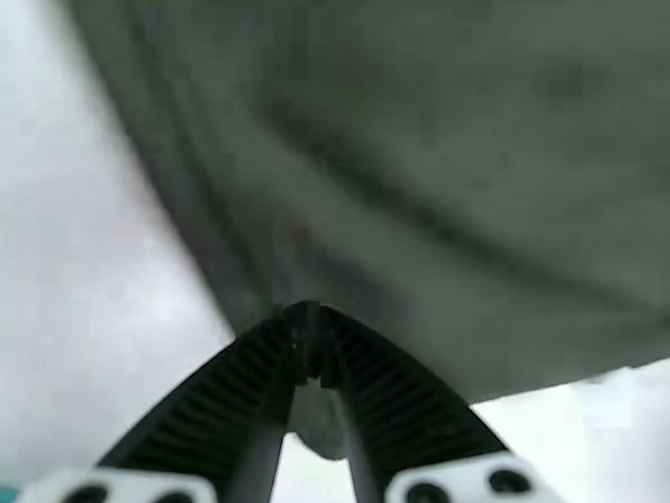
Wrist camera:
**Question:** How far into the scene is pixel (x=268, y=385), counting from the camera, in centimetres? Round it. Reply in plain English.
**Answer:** The distance from the camera to pixel (x=268, y=385) is 10 cm.

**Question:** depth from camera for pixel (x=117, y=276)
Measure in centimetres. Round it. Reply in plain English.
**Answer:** Pixel (x=117, y=276) lies at roughly 15 cm from the camera.

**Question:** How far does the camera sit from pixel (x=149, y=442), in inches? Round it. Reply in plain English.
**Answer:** The z-distance from the camera to pixel (x=149, y=442) is 3 in.

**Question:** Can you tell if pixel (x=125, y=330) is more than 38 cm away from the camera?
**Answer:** No.

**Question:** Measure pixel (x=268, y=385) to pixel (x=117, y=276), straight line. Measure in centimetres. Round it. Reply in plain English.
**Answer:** The distance of pixel (x=268, y=385) from pixel (x=117, y=276) is about 7 cm.

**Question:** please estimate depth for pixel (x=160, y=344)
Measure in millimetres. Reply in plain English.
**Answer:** Along the camera's viewing axis, pixel (x=160, y=344) is 162 mm out.

